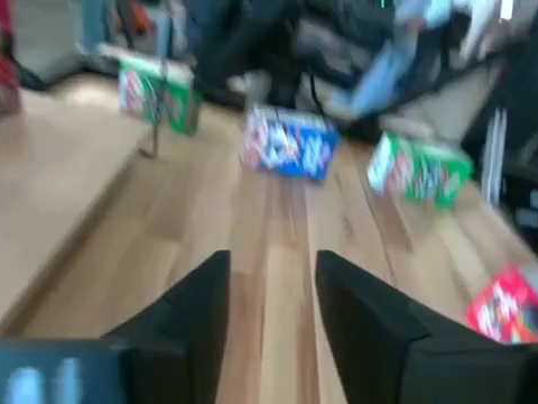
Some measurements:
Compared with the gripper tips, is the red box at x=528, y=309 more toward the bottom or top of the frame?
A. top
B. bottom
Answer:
B. bottom
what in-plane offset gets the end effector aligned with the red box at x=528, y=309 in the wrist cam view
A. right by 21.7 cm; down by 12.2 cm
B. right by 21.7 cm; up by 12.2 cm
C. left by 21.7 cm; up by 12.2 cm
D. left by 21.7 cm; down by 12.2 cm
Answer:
A. right by 21.7 cm; down by 12.2 cm
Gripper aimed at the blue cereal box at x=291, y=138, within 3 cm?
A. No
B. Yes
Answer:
A. No
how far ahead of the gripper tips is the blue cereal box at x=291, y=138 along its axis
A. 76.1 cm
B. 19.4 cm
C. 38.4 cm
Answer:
C. 38.4 cm
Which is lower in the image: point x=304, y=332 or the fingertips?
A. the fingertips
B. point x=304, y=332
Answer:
B. point x=304, y=332
